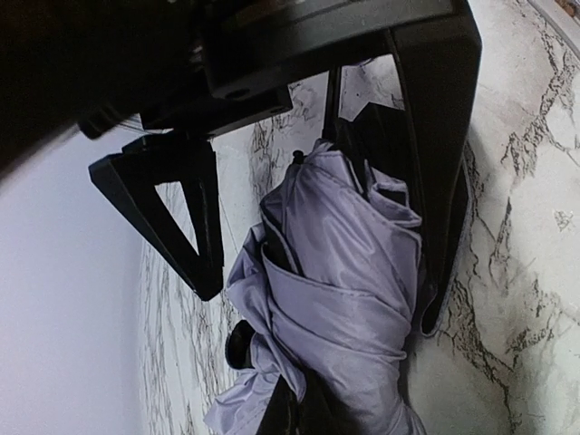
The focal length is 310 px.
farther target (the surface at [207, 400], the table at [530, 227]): the surface at [207, 400]
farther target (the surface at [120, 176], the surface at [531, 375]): the surface at [120, 176]
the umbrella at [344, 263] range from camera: 8 cm
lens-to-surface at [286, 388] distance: 8 cm
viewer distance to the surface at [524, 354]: 8 cm
